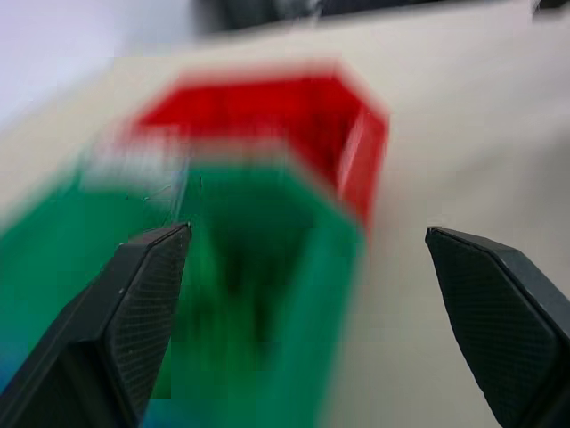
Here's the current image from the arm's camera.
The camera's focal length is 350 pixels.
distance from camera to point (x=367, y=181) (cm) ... 21.3
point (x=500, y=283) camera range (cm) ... 6.9
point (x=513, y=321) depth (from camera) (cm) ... 6.5
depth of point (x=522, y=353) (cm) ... 6.3
